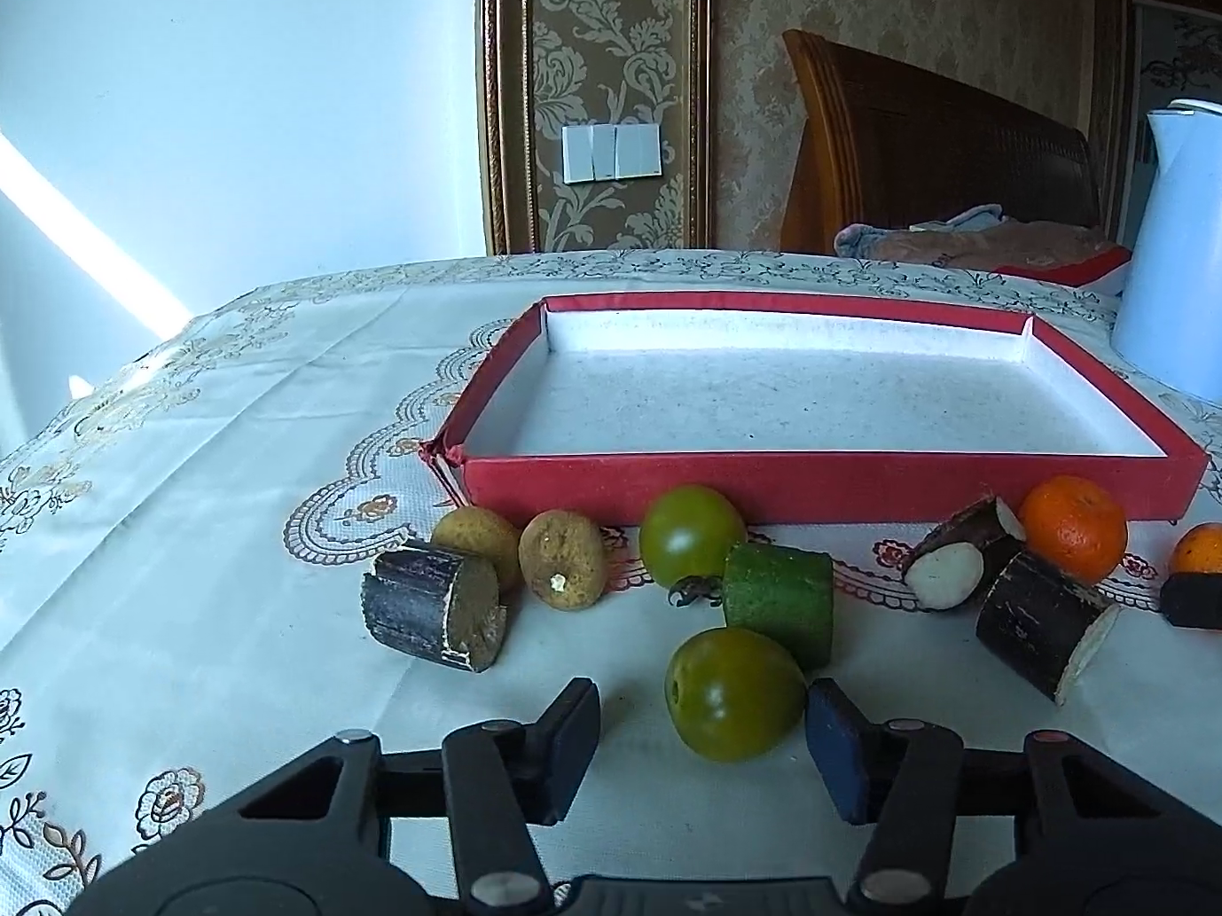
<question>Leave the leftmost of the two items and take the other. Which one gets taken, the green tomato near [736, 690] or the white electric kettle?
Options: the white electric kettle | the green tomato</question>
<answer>the white electric kettle</answer>
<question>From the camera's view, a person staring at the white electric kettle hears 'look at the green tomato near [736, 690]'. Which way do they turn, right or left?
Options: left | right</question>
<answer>left</answer>
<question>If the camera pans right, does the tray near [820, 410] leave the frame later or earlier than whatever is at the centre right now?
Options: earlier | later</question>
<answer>later</answer>
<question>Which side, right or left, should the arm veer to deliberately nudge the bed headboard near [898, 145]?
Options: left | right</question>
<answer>right</answer>
